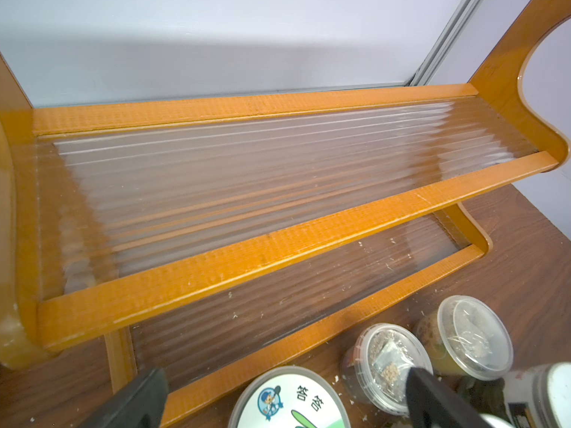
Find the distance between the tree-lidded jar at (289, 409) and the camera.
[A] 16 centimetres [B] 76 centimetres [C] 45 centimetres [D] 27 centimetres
[A]
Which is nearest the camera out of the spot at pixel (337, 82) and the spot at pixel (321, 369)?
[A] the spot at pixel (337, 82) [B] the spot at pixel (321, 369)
[B]
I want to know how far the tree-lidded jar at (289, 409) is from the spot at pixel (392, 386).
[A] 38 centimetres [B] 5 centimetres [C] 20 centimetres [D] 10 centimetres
[D]
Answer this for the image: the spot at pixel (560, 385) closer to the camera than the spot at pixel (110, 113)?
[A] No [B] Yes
[A]
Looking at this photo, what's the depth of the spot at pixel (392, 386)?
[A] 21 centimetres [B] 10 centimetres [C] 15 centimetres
[A]
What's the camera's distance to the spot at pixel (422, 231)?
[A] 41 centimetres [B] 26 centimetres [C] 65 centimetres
[A]
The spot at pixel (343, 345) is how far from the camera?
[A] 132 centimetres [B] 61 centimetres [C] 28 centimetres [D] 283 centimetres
[C]
